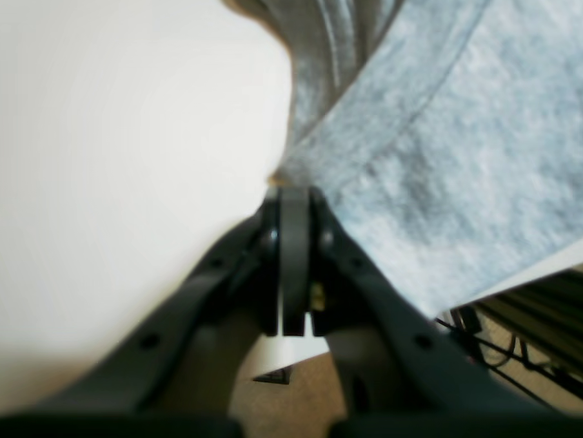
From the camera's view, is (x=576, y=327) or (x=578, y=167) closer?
(x=578, y=167)

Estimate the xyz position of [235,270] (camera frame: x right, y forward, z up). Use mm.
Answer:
(-14, 84, -12)

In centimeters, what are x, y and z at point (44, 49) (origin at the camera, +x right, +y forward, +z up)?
(-9.8, 13.9, 6.7)

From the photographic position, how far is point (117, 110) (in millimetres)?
138

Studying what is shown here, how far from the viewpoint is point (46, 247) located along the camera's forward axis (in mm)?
144

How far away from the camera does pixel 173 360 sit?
0.195 ft

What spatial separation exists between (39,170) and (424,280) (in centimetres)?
15.9

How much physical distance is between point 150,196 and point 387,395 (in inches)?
4.44

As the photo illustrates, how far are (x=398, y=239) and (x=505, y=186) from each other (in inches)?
1.63

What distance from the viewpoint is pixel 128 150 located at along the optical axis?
0.138 metres

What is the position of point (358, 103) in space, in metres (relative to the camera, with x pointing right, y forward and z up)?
(0.022, 0.118, 0.038)

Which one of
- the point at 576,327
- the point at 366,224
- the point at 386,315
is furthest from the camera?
the point at 576,327

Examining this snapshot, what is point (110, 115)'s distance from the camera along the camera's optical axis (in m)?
0.138

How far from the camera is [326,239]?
0.094 metres

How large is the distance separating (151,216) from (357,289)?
9.5 centimetres

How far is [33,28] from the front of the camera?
0.455 ft

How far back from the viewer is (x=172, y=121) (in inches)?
5.35

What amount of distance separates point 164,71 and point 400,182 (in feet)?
0.321

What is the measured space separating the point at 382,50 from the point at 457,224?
65 millimetres

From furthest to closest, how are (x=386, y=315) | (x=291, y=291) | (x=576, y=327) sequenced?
(x=576, y=327) → (x=291, y=291) → (x=386, y=315)

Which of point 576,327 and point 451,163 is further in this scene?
point 576,327

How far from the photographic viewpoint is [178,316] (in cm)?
6.9
